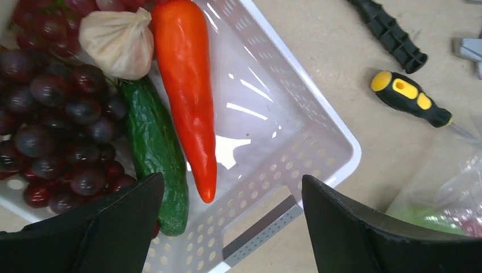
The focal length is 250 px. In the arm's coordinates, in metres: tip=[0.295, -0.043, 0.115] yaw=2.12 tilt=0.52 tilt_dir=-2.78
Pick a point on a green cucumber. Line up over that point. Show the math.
Green cucumber: at (153, 148)
Going straight down, the gripper lands at: (225, 127)
Gap right in the image ≈ -0.063 m
Gap up in the image ≈ -0.006 m
Image right, in the arm's axes = (cos(yaw), sin(yaw)) = (cos(2.12), sin(2.12)) = (-0.522, 0.853)
Image up, in the arm's axes = (-sin(yaw), cos(yaw)) = (-0.853, -0.522)
Move = gap right × image right + gap up × image up = -0.063 × (-0.522, 0.853) + (-0.006) × (-0.853, -0.522) = (0.038, -0.051) m
Target = tip + move = (0.295, -0.043) + (0.038, -0.051) = (0.333, -0.094) m
Distance to move = √(0.038² + (-0.051)²) = 0.064 m
Lined up before the move (within 0.02 m)? 0.064 ≥ 0.02, so no
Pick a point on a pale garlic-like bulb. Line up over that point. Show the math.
Pale garlic-like bulb: at (116, 42)
Going straight down, the gripper lands at: (225, 127)
Gap right in the image ≈ -0.072 m
Gap up in the image ≈ 0.078 m
Image right, in the arm's axes = (cos(yaw), sin(yaw)) = (cos(2.12), sin(2.12)) = (-0.522, 0.853)
Image up, in the arm's axes = (-sin(yaw), cos(yaw)) = (-0.853, -0.522)
Move = gap right × image right + gap up × image up = -0.072 × (-0.522, 0.853) + 0.078 × (-0.853, -0.522) = (-0.029, -0.102) m
Target = tip + move = (0.295, -0.043) + (-0.029, -0.102) = (0.266, -0.145) m
Distance to move = √((-0.029)² + (-0.102)²) = 0.106 m
Lined up before the move (within 0.02 m)? 0.106 ≥ 0.02, so no
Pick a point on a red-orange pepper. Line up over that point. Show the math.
Red-orange pepper: at (188, 91)
Going straight down, the gripper lands at: (225, 127)
Gap right in the image ≈ -0.031 m
Gap up in the image ≈ 0.042 m
Image right, in the arm's axes = (cos(yaw), sin(yaw)) = (cos(2.12), sin(2.12)) = (-0.522, 0.853)
Image up, in the arm's axes = (-sin(yaw), cos(yaw)) = (-0.853, -0.522)
Move = gap right × image right + gap up × image up = -0.031 × (-0.522, 0.853) + 0.042 × (-0.853, -0.522) = (-0.020, -0.048) m
Target = tip + move = (0.295, -0.043) + (-0.020, -0.048) = (0.275, -0.091) m
Distance to move = √((-0.020)² + (-0.048)²) = 0.052 m
Lined up before the move (within 0.02 m)? 0.052 ≥ 0.02, so no
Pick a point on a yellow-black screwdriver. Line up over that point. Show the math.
Yellow-black screwdriver: at (410, 102)
Going straight down, the gripper lands at: (225, 127)
Gap right in the image ≈ 0.179 m
Gap up in the image ≈ 0.029 m
Image right, in the arm's axes = (cos(yaw), sin(yaw)) = (cos(2.12), sin(2.12)) = (-0.522, 0.853)
Image up, in the arm's axes = (-sin(yaw), cos(yaw)) = (-0.853, -0.522)
Move = gap right × image right + gap up × image up = 0.179 × (-0.522, 0.853) + 0.029 × (-0.853, -0.522) = (-0.118, 0.138) m
Target = tip + move = (0.295, -0.043) + (-0.118, 0.138) = (0.177, 0.095) m
Distance to move = √((-0.118)² + 0.138²) = 0.182 m
Lined up before the move (within 0.02 m)? 0.182 ≥ 0.02, so no
